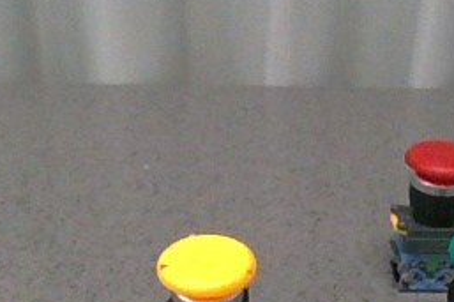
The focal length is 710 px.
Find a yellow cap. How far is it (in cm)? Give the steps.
Pixel: (205, 267)
Edge pixels: (156, 268), (257, 268)
Apparent size = 257 - 156 = 101 px
Real size ~ 3.9 cm
Distance = focal length * real size / apparent size = 710 * 3.9 / 101 = 27.4 cm
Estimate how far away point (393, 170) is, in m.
0.515
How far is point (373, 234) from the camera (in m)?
0.436
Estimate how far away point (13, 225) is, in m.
0.442
